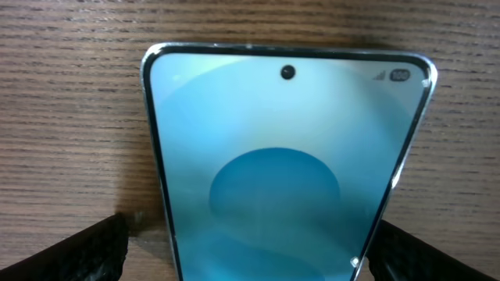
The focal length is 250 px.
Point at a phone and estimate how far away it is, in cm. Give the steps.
Position in the image: (283, 123)
Opposite edges: (156, 161), (403, 161)
Size in the image = 403 - 156 = 247 px
Real size: about 7.1 cm
Distance from the camera = focal length * real size / size in the image = 250 * 7.1 / 247 = 7.2 cm
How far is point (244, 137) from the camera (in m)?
0.068
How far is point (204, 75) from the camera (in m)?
0.061
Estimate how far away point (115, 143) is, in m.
0.081
